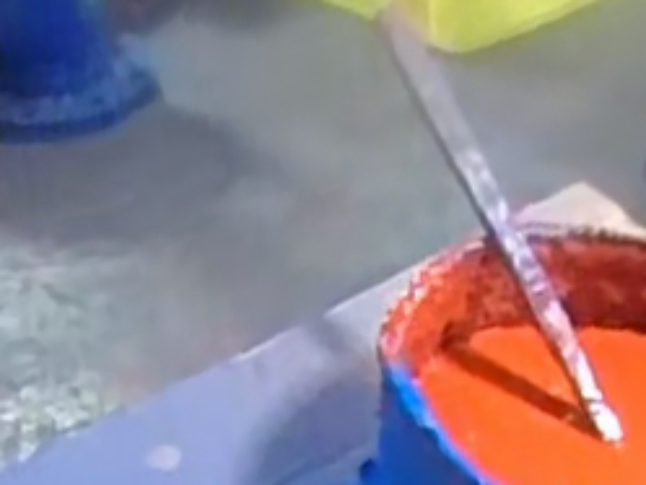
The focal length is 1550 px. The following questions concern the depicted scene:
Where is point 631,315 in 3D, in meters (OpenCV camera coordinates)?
(0.125, 0.029, 0.636)

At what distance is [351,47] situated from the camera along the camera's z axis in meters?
1.583

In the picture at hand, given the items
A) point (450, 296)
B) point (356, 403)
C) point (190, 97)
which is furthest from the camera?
point (190, 97)

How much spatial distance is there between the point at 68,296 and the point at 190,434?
0.593 m

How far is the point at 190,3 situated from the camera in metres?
1.499

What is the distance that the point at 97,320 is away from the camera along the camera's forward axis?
118.8cm

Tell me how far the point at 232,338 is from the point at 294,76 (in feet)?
1.373

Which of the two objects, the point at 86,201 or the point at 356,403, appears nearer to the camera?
the point at 356,403

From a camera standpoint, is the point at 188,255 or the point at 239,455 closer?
the point at 239,455

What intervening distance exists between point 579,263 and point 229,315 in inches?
23.65

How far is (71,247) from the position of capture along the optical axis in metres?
1.279

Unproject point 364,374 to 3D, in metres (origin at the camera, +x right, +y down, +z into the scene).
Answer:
(0.018, 0.057, 0.679)

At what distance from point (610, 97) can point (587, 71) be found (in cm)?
3.5

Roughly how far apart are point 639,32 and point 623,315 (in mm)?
946

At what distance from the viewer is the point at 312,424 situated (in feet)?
2.163

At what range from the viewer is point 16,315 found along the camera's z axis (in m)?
1.205

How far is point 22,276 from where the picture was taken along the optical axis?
4.082 ft

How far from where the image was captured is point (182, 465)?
63.6cm

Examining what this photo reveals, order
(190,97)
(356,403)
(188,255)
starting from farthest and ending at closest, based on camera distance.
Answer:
(190,97)
(188,255)
(356,403)

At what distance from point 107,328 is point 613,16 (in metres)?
0.638

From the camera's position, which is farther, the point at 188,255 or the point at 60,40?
the point at 60,40

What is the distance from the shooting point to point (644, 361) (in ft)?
2.094

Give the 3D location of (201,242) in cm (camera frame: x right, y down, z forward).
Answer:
(-9.5, 0.0, 121.1)
